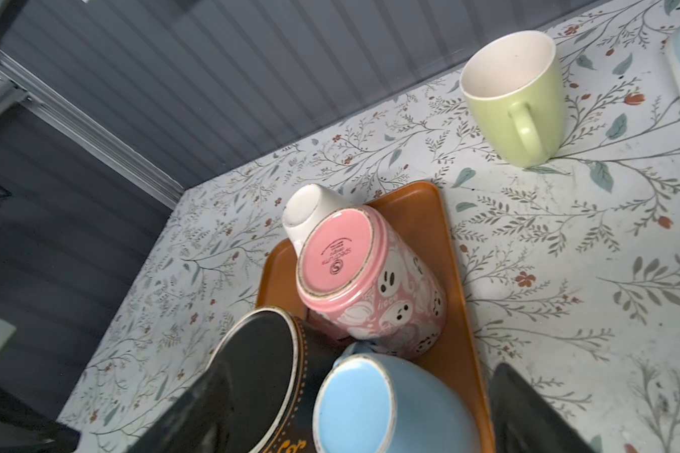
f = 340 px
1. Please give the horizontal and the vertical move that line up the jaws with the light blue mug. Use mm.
Approximately 13 millimetres right and 101 millimetres down.
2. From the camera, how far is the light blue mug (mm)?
It's about 184 millimetres away.
